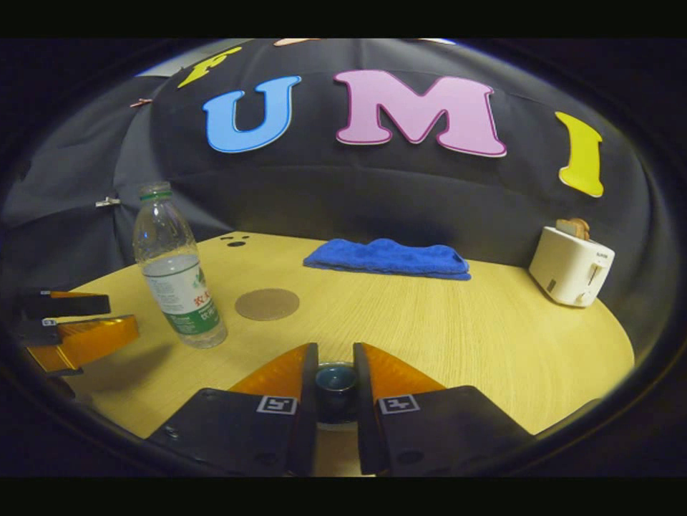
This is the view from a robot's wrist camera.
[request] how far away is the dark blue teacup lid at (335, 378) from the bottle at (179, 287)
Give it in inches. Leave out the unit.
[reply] 6.7
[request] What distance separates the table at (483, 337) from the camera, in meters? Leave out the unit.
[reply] 0.251
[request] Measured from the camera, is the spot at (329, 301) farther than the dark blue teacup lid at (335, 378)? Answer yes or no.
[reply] Yes
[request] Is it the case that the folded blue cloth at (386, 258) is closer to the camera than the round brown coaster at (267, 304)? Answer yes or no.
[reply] No
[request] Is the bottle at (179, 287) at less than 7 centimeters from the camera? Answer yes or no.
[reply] No
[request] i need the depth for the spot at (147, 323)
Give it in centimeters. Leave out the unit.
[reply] 24.7
